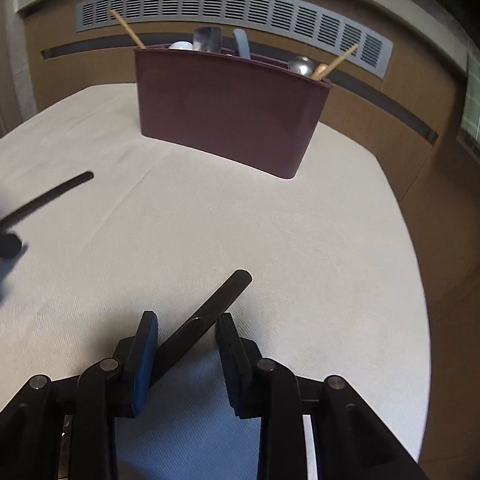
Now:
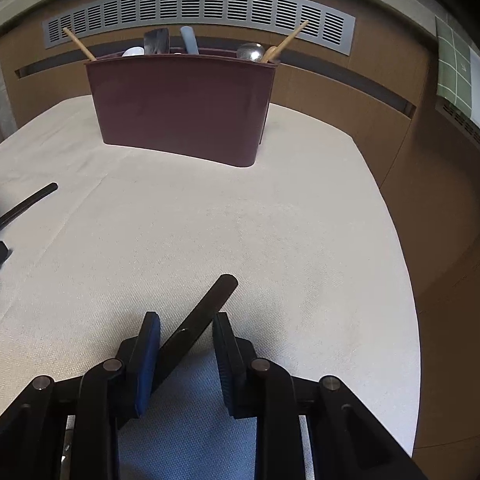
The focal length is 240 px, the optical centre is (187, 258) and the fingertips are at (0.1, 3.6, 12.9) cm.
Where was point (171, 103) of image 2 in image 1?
[222, 105]
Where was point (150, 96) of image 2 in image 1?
[201, 94]
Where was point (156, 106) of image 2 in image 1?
[206, 106]
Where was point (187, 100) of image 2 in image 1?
[239, 104]
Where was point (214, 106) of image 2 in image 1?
[266, 115]
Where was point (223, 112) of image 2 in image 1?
[274, 123]
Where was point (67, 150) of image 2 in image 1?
[102, 138]
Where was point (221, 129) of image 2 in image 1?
[270, 139]
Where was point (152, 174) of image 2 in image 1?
[199, 175]
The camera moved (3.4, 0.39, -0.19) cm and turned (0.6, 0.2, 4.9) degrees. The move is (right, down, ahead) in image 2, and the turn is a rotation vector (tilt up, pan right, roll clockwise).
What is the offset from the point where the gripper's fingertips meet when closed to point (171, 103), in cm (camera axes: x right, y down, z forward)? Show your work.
Match in image 1: (222, 105)
Lens distortion: too large to triangulate
Depth ≈ 18.2 cm
Right of the camera ≈ -1.4 cm
Down from the camera ≈ -13.9 cm
Offset = (right, down, depth) − fingertips = (-1.4, -13.9, 18.2) − (0.1, 3.6, 12.9) = (-1.5, -17.5, 5.3) cm
Between the fingers? no
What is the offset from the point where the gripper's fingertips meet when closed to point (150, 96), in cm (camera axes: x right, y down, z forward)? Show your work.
Match in image 1: (201, 94)
Lens distortion: too large to triangulate
Depth ≈ 18.1 cm
Right of the camera ≈ -3.3 cm
Down from the camera ≈ -14.8 cm
Offset = (right, down, depth) − fingertips = (-3.3, -14.8, 18.1) − (0.1, 3.6, 12.9) = (-3.4, -18.4, 5.2) cm
Between the fingers? no
